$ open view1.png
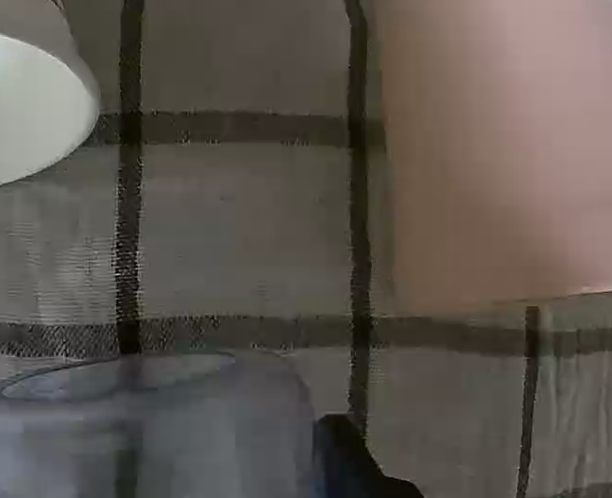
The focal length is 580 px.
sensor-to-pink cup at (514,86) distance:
0.106 m
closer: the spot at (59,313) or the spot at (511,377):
the spot at (59,313)
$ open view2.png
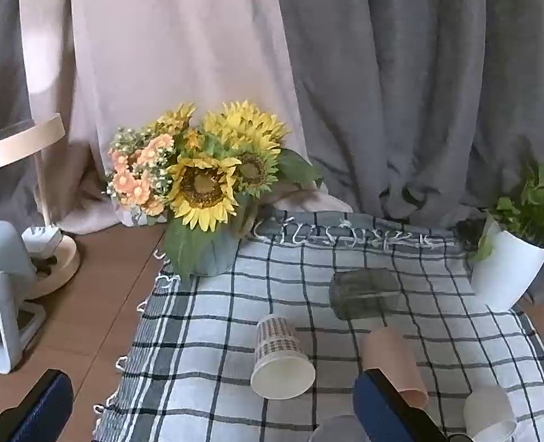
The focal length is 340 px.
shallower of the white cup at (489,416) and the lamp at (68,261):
the white cup
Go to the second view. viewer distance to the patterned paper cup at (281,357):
0.345 m
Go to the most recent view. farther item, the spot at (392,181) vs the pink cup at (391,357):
the spot at (392,181)
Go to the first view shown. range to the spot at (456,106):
0.111 m
